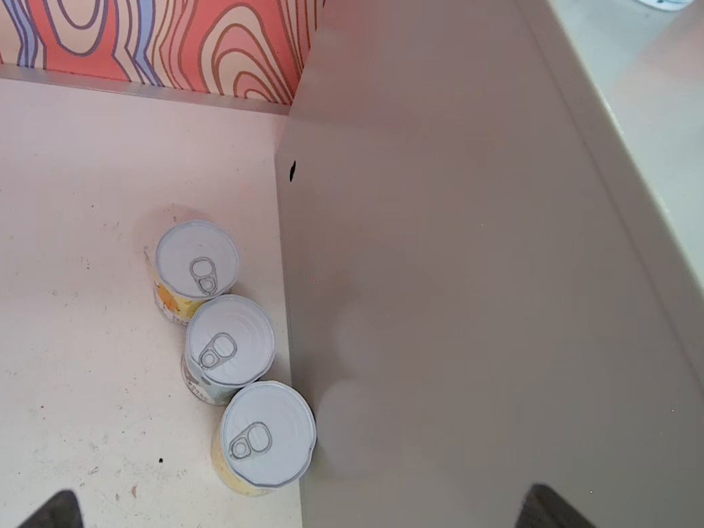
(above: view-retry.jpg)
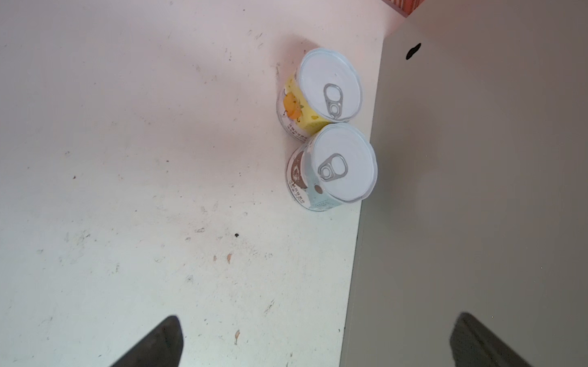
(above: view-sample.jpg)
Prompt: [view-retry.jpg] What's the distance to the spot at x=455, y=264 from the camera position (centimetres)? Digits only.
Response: 20.4

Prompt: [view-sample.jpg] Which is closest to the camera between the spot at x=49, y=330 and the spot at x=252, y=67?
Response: spot at x=49, y=330

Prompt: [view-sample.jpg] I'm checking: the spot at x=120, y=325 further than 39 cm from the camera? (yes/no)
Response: no

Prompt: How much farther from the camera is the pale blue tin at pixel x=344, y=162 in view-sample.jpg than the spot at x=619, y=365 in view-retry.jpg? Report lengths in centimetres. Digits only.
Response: 12.1

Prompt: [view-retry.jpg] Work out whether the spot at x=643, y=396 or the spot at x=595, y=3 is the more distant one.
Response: spot at x=595, y=3

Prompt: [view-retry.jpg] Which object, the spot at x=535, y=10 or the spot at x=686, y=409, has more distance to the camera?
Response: spot at x=535, y=10

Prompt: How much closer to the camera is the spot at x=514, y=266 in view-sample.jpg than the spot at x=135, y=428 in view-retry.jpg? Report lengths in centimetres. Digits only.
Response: 19.9

